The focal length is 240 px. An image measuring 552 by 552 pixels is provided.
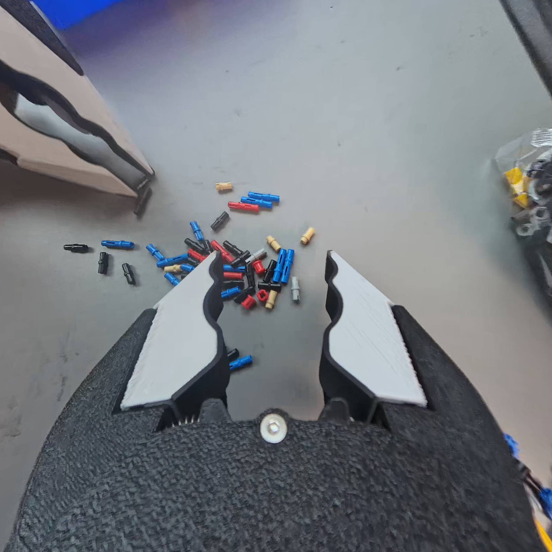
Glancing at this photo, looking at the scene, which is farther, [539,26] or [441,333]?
[539,26]

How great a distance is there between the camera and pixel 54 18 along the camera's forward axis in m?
0.227

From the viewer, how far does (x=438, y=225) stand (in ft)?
0.539

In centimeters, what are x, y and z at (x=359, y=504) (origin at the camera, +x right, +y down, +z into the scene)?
(1.5, 4.0, 4.2)

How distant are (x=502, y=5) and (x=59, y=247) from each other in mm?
416

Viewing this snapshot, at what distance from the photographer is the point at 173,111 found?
0.677 ft

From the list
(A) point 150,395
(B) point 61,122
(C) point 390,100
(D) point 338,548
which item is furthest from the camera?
(B) point 61,122

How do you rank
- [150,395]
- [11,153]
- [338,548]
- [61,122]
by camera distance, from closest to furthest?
1. [338,548]
2. [150,395]
3. [11,153]
4. [61,122]

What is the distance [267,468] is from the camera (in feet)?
0.150

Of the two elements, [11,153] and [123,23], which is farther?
[123,23]

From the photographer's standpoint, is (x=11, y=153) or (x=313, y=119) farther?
(x=313, y=119)

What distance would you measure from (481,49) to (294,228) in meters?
0.213

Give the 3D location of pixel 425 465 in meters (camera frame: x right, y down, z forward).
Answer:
(0.029, 0.037, 0.046)

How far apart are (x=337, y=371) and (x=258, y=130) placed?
197mm

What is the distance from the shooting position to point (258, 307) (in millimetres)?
164

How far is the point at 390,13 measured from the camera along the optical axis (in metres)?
0.207

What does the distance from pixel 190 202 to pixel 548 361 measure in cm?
25.7

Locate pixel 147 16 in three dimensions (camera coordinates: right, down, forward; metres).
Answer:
(-0.127, -0.257, 0.233)

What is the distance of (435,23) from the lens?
0.656 ft

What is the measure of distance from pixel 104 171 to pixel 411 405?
0.212m

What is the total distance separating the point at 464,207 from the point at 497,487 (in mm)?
172

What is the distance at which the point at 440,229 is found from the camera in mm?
164

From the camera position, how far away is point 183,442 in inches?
1.95
